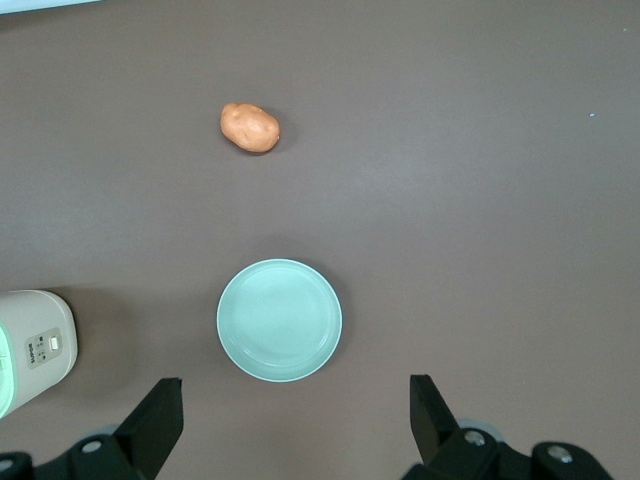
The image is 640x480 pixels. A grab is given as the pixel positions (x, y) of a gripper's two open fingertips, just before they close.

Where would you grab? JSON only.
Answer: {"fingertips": [[239, 154], [262, 104]]}

